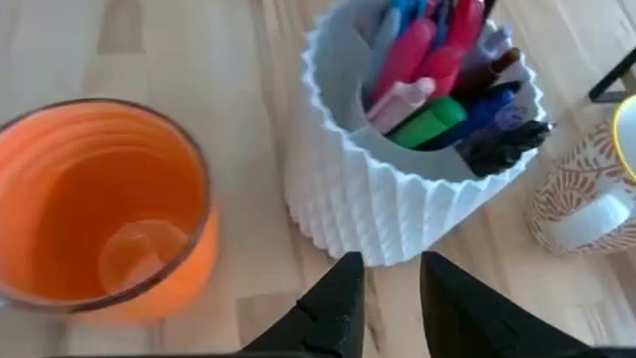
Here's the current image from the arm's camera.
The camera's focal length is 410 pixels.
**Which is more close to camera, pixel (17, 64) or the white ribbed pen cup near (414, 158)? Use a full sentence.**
Weighing pixel (17, 64) against the white ribbed pen cup near (414, 158) for camera distance, the nearer is the white ribbed pen cup near (414, 158).

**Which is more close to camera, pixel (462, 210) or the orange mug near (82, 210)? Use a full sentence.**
Weighing pixel (462, 210) against the orange mug near (82, 210) for camera distance, the nearer is pixel (462, 210).

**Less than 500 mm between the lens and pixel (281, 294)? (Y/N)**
Y

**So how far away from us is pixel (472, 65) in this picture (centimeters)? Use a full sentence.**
Seen from the camera, pixel (472, 65) lies at a depth of 18.7 cm.

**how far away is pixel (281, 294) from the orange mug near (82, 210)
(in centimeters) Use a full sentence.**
The actual distance between the orange mug near (82, 210) and pixel (281, 294) is close to 11.8 cm.

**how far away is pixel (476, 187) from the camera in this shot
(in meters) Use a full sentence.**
The depth of pixel (476, 187) is 0.166 m.

